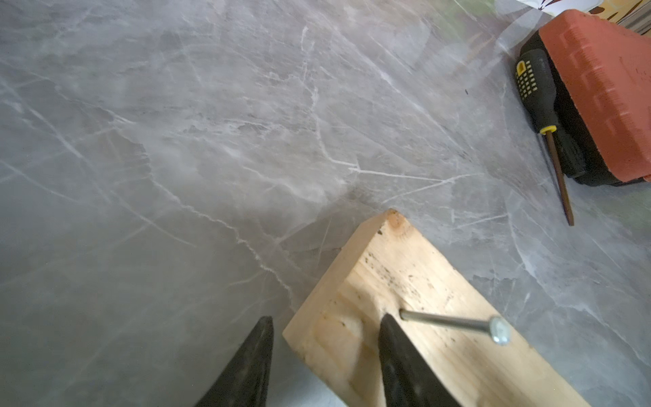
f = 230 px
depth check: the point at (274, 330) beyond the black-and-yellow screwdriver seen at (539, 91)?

No.

